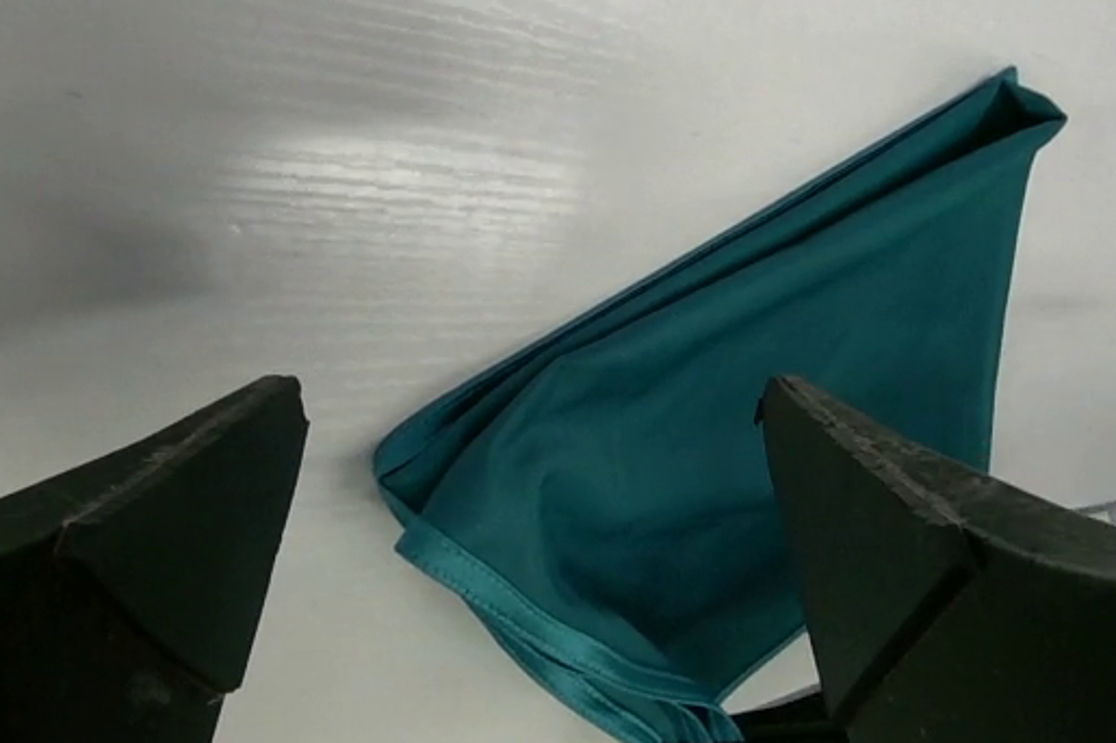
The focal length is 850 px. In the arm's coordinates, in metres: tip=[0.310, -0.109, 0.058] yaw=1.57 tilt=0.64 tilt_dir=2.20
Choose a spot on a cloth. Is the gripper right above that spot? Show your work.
Cloth: at (581, 490)
Where the gripper would land: (416, 270)
Error right in the picture: about 0.043 m
Error up in the picture: about -0.085 m
Picture right, in the arm's axes = (cos(yaw), sin(yaw)) = (cos(1.57), sin(1.57)) = (0.001, 1.000)
Picture up, in the arm's axes = (-sin(yaw), cos(yaw)) = (-1.000, 0.001)
Move = error right * picture right + error up * picture up = 0.043 * (0.001, 1.000) + (-0.085) * (-1.000, 0.001) = (0.085, 0.043) m
Target = tip + move = (0.310, -0.109) + (0.085, 0.043) = (0.395, -0.066) m
Distance to move = sqrt(0.085^2 + 0.043^2) = 0.095 m
Lined up (within 0.02 m)? 0.095 >= 0.02, so no
